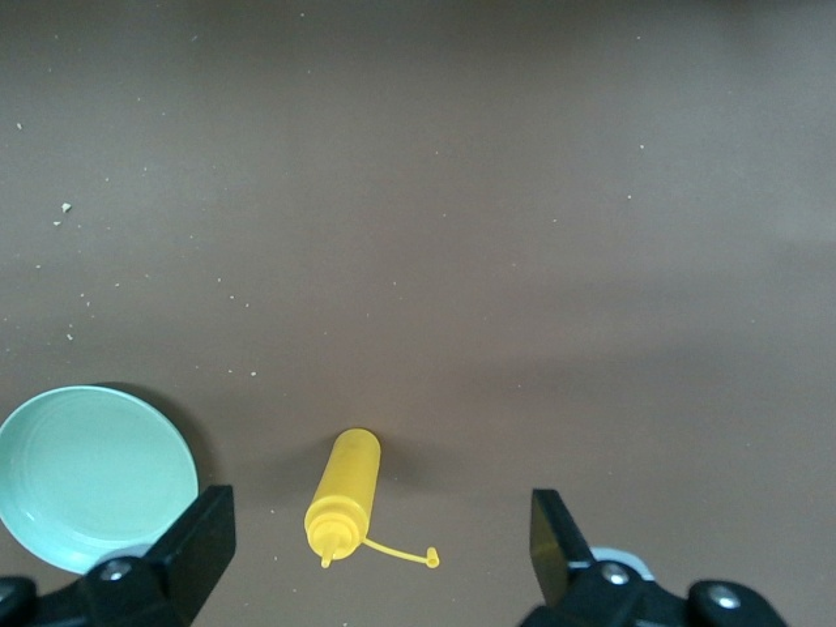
If I'm looking through this camera, how far away is the yellow mustard bottle at (337, 519)?
A. 36 centimeters
B. 21 centimeters
A
For alignment with the yellow mustard bottle at (337, 519), how should the TCP move sideways and vertically in the tool frame?
A. left 5 centimeters; up 11 centimeters
B. left 5 centimeters; down 11 centimeters
C. right 5 centimeters; down 11 centimeters
D. right 5 centimeters; up 11 centimeters
B
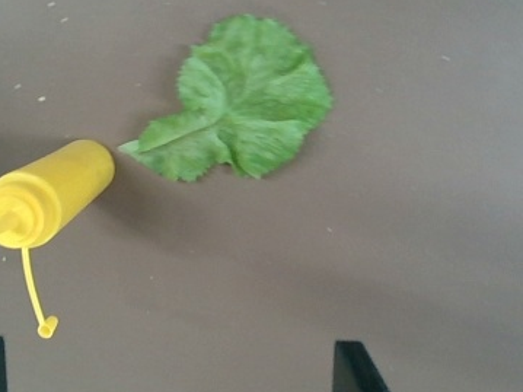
If I'm looking through this camera, how far away is the yellow squeeze bottle at (28, 204)?
A. 32 centimeters
B. 58 centimeters
A
For alignment with the green lettuce leaf at (255, 93), how should the TCP move sideways and vertically in the tool frame?
A. left 5 centimeters; down 7 centimeters
B. right 5 centimeters; up 7 centimeters
C. left 5 centimeters; up 7 centimeters
D. right 5 centimeters; down 7 centimeters
B
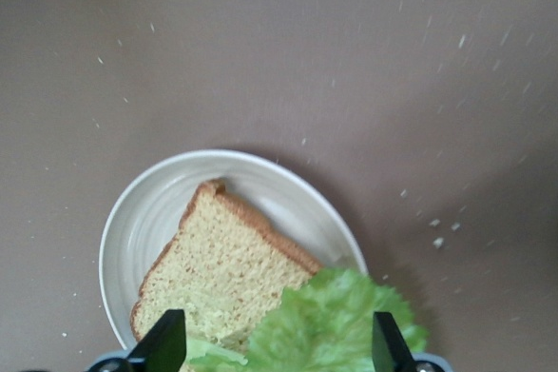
If I'm looking through this camera, how far away is the lettuce leaf at (307, 366)?
A. 18 centimeters
B. 28 centimeters
C. 7 centimeters
D. 11 centimeters
A
For alignment with the lettuce leaf at (307, 366), how should the TCP move sideways and vertically in the tool frame?
A. right 1 centimeter; down 3 centimeters
B. right 1 centimeter; up 3 centimeters
A
